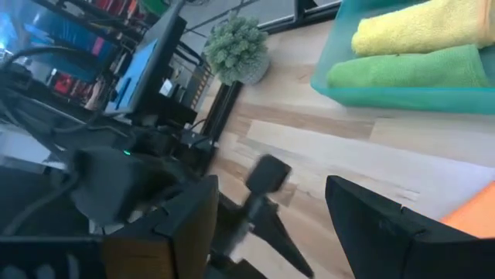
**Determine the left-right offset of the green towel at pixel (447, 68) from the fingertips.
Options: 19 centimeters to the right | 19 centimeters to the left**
19 centimeters to the right

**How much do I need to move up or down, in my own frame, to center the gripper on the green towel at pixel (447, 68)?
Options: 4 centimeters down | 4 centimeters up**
4 centimeters up

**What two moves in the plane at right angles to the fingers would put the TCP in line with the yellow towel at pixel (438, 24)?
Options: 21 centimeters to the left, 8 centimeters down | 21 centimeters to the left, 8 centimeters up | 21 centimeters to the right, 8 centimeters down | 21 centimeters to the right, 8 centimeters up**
21 centimeters to the right, 8 centimeters up

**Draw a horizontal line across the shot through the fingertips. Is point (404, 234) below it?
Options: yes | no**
yes

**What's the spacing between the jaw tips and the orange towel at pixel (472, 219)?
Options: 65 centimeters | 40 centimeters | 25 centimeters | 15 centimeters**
25 centimeters

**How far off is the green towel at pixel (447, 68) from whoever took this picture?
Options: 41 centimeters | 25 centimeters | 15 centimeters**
25 centimeters

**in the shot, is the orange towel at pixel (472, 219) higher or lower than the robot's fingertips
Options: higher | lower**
lower

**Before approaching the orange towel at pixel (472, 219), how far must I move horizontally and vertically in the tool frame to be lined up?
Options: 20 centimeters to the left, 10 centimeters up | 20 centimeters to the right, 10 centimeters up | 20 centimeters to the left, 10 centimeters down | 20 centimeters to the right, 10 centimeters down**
20 centimeters to the right, 10 centimeters down

